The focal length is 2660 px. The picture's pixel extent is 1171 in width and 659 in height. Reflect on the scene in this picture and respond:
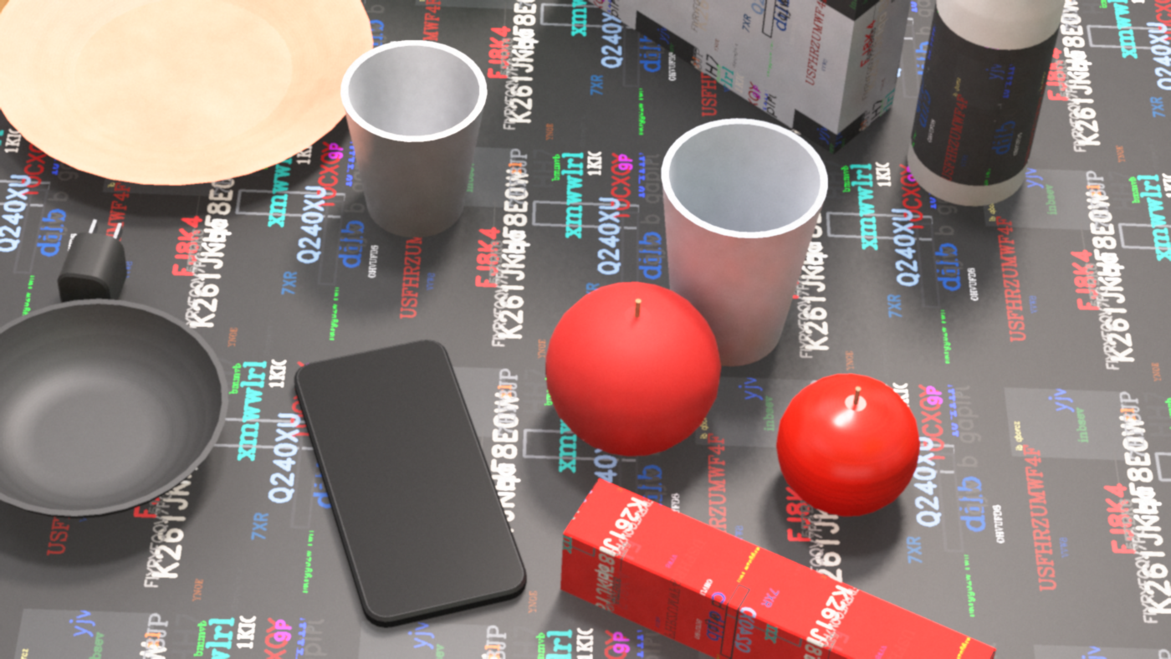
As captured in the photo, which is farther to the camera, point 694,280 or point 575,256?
point 575,256

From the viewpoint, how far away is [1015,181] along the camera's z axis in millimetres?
1390

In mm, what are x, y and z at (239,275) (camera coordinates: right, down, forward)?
(-174, -27, 1339)

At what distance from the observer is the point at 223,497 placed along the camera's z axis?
49.07 inches

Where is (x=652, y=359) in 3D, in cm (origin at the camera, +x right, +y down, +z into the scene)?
(3.1, 1.4, 121.9)

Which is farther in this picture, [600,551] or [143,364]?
[143,364]

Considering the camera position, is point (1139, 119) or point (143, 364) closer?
point (143, 364)

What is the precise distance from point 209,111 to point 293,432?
0.222 m

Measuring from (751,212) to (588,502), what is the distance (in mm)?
193

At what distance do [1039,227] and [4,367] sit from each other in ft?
1.739

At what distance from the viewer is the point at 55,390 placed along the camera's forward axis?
1280mm

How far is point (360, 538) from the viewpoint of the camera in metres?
1.223

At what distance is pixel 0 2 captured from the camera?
8.380ft

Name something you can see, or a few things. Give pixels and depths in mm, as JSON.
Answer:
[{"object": "phone", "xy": [408, 484], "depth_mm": 1245}, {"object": "cup", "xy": [414, 105], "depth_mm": 1363}]

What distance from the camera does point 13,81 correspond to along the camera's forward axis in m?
1.400

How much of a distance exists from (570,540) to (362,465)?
0.121 metres

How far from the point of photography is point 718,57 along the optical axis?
1.431m

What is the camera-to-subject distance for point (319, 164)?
1.392 metres
